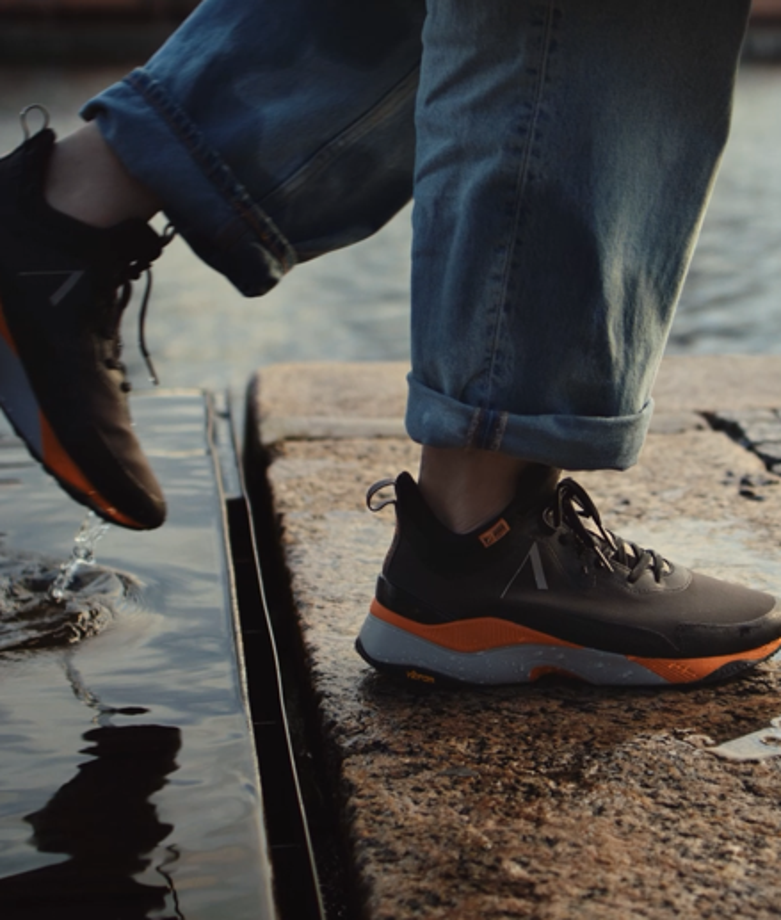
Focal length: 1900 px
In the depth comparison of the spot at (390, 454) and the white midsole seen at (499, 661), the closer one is the white midsole seen at (499, 661).
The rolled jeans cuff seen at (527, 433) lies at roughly 4 feet from the camera.
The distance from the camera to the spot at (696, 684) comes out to 4 feet.
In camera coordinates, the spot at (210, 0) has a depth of 5 feet.
